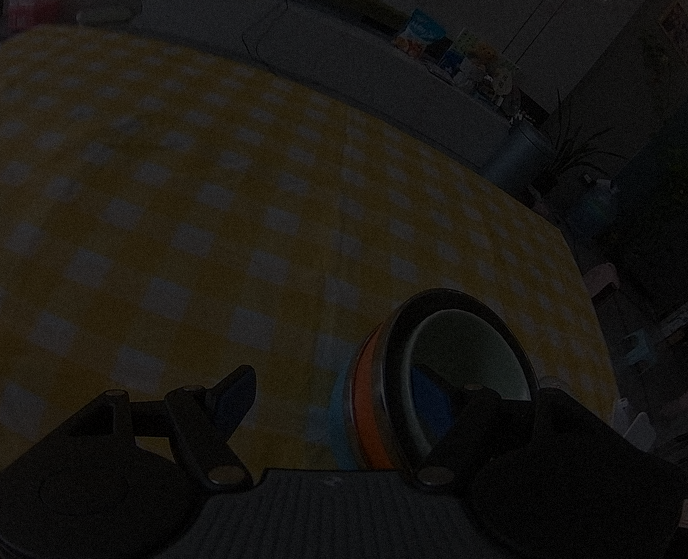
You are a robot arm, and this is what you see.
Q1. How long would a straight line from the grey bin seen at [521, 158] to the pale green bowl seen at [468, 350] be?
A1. around 1650 mm

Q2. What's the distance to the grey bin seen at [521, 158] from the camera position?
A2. around 1495 mm

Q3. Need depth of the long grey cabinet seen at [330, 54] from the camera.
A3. around 1382 mm

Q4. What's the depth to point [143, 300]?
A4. around 206 mm

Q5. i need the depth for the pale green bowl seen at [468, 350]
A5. around 187 mm

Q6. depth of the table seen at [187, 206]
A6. around 265 mm

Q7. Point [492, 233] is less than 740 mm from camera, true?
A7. yes

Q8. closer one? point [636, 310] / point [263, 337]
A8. point [263, 337]

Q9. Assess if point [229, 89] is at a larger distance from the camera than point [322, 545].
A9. yes

